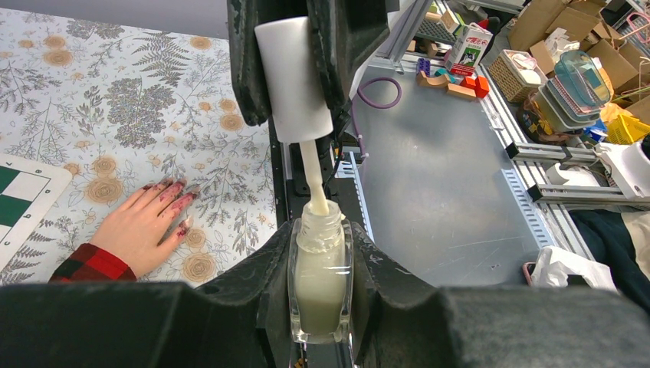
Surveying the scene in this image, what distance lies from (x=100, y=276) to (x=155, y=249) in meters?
0.066

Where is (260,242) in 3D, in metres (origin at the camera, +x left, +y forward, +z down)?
(0.094, 0.474, 0.079)

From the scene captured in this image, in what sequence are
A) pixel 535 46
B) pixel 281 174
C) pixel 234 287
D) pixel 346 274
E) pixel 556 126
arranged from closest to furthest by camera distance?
pixel 234 287, pixel 346 274, pixel 281 174, pixel 556 126, pixel 535 46

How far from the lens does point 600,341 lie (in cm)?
3.1

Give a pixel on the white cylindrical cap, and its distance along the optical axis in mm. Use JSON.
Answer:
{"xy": [295, 76], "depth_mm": 83}

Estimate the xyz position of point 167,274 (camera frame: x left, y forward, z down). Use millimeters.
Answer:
(203, 418, 110)

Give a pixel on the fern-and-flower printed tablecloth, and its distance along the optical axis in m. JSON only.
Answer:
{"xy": [115, 99], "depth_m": 0.535}

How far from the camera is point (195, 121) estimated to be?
21.87 inches

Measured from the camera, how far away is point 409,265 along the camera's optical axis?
519 millimetres

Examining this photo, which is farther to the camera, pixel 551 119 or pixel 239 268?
pixel 551 119

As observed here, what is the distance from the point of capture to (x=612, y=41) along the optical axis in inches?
111.28

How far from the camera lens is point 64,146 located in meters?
0.469

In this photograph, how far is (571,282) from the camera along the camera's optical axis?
0.511 metres

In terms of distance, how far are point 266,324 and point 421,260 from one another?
1.627 ft

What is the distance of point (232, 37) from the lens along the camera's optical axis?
8.4 cm

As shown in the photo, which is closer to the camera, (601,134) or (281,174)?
(281,174)

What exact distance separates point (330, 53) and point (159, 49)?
0.671 meters

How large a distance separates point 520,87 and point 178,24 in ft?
8.003

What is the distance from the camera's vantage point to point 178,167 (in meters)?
0.502
